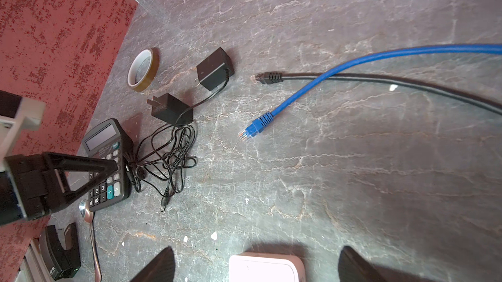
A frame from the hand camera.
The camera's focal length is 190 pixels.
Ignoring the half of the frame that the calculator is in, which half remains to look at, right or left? right
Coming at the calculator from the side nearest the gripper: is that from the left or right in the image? right
